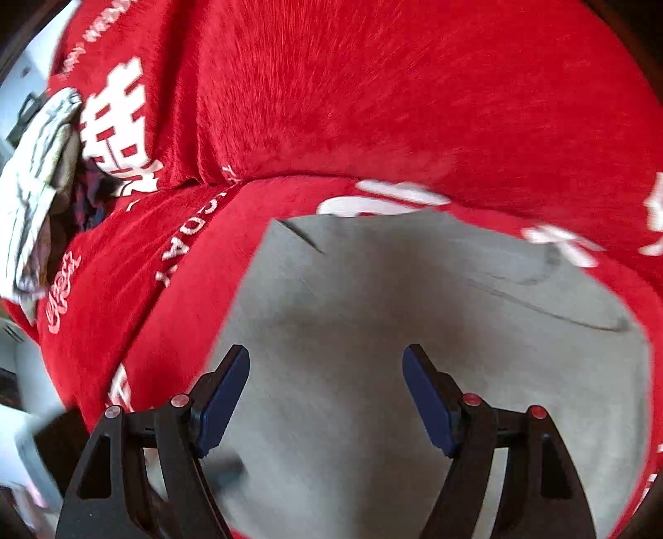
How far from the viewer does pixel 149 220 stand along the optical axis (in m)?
0.34

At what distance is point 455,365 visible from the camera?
0.505ft

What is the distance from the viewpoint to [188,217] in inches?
12.90

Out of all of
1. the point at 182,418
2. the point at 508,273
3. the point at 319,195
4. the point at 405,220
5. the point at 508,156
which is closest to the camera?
the point at 182,418

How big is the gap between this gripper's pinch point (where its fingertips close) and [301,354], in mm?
55

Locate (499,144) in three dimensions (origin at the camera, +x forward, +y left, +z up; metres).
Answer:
(0.141, -0.135, 0.107)

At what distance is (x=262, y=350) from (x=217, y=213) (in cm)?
23.2

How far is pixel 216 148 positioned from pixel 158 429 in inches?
13.15

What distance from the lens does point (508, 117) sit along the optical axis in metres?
0.12

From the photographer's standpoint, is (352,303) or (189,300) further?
(189,300)

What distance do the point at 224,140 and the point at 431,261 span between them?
0.884 feet

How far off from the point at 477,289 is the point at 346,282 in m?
0.11

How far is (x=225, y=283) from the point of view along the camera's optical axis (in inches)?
9.38

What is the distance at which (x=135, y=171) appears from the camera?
369 millimetres

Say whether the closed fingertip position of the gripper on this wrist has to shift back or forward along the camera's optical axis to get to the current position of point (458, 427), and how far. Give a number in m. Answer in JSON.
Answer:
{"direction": "back", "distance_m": 0.069}

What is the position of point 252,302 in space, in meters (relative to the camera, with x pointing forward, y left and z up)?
(0.207, 0.061, -0.017)

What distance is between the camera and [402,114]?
6.28 inches

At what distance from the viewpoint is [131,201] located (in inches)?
14.24

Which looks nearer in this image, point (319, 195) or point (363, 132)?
point (363, 132)

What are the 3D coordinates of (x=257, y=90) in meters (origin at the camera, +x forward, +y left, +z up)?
(0.183, 0.064, 0.181)

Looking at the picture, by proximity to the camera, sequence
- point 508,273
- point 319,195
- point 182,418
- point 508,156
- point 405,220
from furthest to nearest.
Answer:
point 319,195 > point 405,220 > point 508,273 > point 508,156 > point 182,418

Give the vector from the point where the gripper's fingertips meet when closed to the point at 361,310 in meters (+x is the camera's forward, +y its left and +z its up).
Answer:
(0.059, -0.026, 0.016)

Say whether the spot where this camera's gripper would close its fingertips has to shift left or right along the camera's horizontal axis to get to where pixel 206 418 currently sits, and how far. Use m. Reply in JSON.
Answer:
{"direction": "left", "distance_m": 0.037}

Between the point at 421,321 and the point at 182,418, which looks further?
the point at 421,321

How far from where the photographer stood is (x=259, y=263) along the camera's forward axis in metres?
0.23

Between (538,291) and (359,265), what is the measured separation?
0.16 m

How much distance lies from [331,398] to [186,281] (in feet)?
0.68
